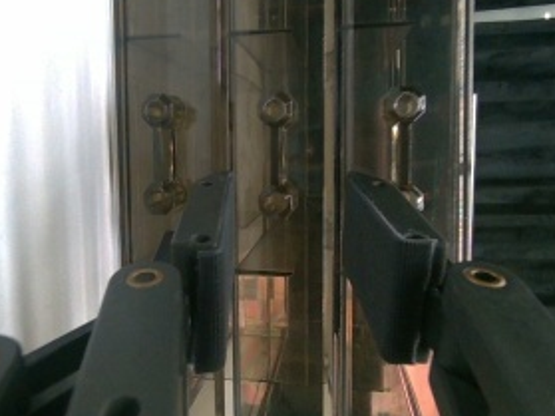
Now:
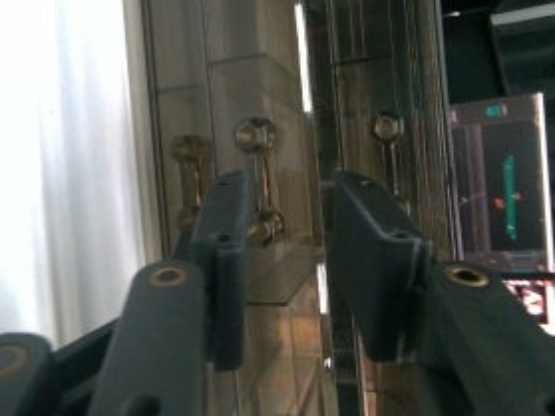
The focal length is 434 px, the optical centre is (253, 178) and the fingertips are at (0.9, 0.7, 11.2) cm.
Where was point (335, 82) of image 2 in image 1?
[345, 48]
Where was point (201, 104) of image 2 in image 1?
[182, 59]
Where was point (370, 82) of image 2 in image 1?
[390, 52]
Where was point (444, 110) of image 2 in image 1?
[467, 90]
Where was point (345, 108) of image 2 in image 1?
[355, 79]
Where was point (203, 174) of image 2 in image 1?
[179, 143]
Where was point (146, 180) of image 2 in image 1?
[108, 144]
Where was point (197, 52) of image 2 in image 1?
out of view
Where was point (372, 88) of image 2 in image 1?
[393, 59]
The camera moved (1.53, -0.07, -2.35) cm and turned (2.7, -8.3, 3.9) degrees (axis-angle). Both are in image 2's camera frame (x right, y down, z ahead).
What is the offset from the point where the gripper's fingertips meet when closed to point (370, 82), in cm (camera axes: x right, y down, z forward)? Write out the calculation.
Match in image 1: (390, 52)
Lens distortion: small
With the camera's turn undone = (390, 52) rotated by (-2.7, 8.3, -3.9) degrees = (452, 56)
Shift in x = 452 - 370 = 82 px
Pixels from centre = 452 - 253 = 199 px
Depth = (focal length · move right - pixels from centre · move ahead) / shift = (434 · 1.53 - 199 · (-2.35)) / 82 = (664.02 - (-467.65)) / 82 = 1131.67 / 82 = 13.8 cm
Right of the camera = (x - centre x) · depth / focal length = (370 - 253) · 13.8 / 434 = 3.7 cm
Down from the camera = (y - centre y) · depth / focal length = (82 - 178) · 13.8 / 434 = -3.1 cm
From the fingertips = (right, down, depth) - fingertips = (3.7, -3.1, 13.8) - (0.9, 0.7, 11.2) = (2.8, -3.8, 2.6) cm
Between the fingers? no
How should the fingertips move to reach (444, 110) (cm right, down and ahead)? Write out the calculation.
Match in image 1: (467, 90)
Lens distortion: small
With the camera's turn undone = (467, 90) rotated by (-2.7, 8.3, -3.9) degrees = (543, 87)
Shift in x = 543 - 444 = 99 px
Pixels from centre = 543 - 253 = 290 px
Depth = (focal length · move right - pixels from centre · move ahead) / shift = (434 · 1.53 - 290 · (-2.35)) / 99 = (664.02 - (-681.5)) / 99 = 1345.52 / 99 = 13.6 cm
Right of the camera = (x - centre x) · depth / focal length = (444 - 253) · 13.6 / 434 = 6.0 cm
Down from the camera = (y - centre y) · depth / focal length = (110 - 178) · 13.6 / 434 = -2.1 cm
From the fingertips = (right, down, depth) - fingertips = (6.0, -2.1, 13.6) - (0.9, 0.7, 11.2) = (5.1, -2.8, 2.4) cm
Between the fingers? no
